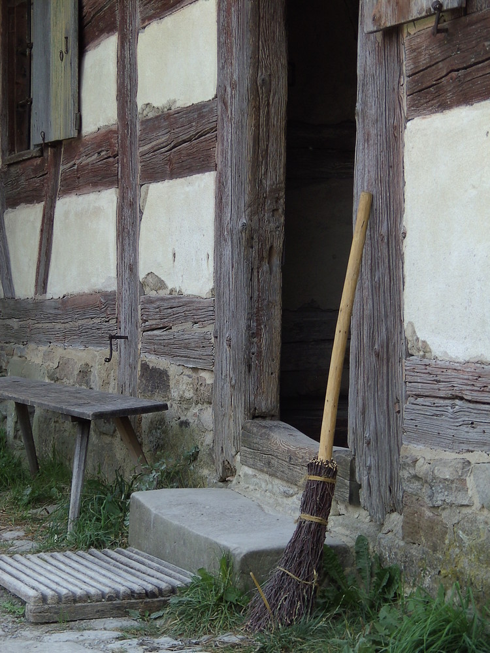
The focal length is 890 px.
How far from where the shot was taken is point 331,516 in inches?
131

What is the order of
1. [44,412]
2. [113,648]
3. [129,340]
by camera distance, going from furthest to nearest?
[44,412]
[129,340]
[113,648]

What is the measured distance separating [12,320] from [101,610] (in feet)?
11.9

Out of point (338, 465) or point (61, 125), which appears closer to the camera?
point (338, 465)

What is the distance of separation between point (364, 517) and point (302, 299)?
2097 mm

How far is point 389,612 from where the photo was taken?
2.79m

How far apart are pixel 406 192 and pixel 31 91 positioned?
3886 millimetres

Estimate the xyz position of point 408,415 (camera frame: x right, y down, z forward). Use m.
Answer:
(0.55, 0.30, 2.97)

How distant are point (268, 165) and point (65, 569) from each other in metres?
1.93

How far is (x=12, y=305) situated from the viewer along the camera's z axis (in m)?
6.36

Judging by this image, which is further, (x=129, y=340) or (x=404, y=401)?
(x=129, y=340)

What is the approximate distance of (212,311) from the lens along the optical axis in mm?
4172

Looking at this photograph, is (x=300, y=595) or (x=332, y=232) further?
(x=332, y=232)

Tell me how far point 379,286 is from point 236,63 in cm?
142

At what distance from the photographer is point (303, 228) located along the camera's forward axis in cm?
509

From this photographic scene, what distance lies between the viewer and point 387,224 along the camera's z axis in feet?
10.1

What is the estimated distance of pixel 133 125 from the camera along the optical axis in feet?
15.8

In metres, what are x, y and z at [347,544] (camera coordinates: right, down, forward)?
(0.37, 0.78, 3.17)

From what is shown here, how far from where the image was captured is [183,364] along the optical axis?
4.40 m

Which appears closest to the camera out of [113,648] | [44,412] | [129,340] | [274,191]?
[113,648]

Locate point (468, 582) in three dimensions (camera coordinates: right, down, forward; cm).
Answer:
(68, 78, 271)

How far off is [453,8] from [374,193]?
26.7 inches

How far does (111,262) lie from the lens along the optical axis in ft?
16.6
